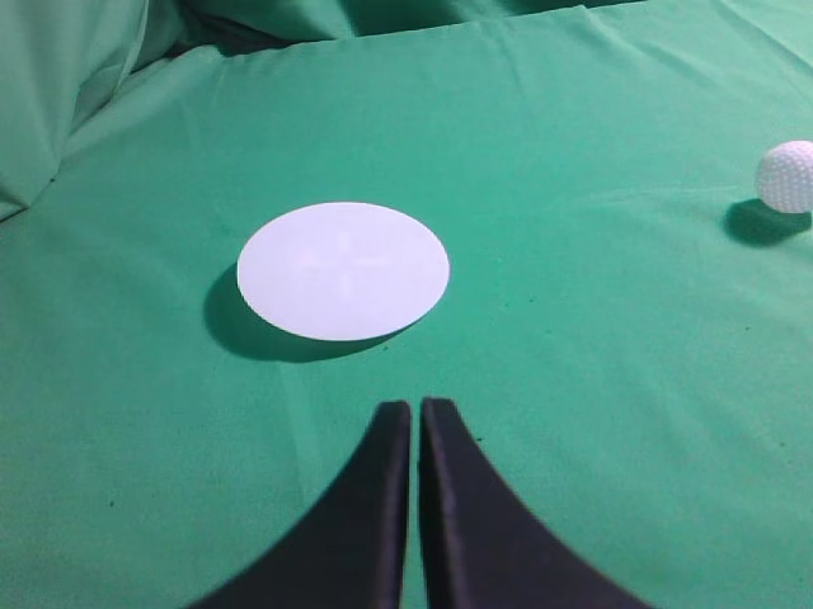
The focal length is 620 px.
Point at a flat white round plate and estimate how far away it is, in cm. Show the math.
Pixel: (344, 272)
Opposite edges: (236, 271), (450, 271)
Size in pixels = 450 − 236 = 214 px
Actual size ≈ 11.0 cm
Depth = focal length × actual size / size in pixels = 620 × 11.0 / 214 = 31.9 cm
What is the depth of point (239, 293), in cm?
31.9
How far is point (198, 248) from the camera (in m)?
0.352
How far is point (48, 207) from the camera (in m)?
0.392
